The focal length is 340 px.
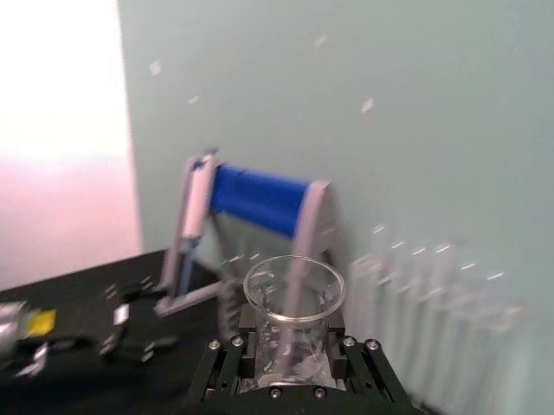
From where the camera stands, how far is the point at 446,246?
37.2 centimetres

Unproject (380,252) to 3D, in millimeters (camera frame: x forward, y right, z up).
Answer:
(376, 116, -49)

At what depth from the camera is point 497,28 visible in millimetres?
304

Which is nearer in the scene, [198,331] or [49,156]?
[198,331]

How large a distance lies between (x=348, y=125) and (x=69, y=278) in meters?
0.62

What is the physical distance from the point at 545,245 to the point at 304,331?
283 millimetres

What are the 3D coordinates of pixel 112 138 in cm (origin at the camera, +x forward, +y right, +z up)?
(100.1, -48.0, 20.4)

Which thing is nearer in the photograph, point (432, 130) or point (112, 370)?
point (432, 130)

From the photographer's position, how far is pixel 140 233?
1.12 m

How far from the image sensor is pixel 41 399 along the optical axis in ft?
1.37

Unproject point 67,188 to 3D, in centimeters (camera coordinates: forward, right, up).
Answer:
(96.5, -59.0, 5.6)

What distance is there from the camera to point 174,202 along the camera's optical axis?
88.2 cm

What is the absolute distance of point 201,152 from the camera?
0.73 metres

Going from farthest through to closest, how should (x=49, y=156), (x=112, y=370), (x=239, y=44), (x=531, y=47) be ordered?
(x=49, y=156)
(x=239, y=44)
(x=112, y=370)
(x=531, y=47)

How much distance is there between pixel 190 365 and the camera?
47.8 cm

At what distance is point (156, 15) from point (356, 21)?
0.56m

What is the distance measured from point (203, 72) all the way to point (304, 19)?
0.904ft

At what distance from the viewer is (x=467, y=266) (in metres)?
0.36

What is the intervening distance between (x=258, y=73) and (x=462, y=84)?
321mm

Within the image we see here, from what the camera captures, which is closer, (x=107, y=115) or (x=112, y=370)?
(x=112, y=370)

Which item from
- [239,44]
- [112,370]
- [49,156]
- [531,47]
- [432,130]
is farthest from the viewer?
[49,156]

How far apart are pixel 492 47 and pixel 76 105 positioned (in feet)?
3.20

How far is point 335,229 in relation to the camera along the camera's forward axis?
402 millimetres
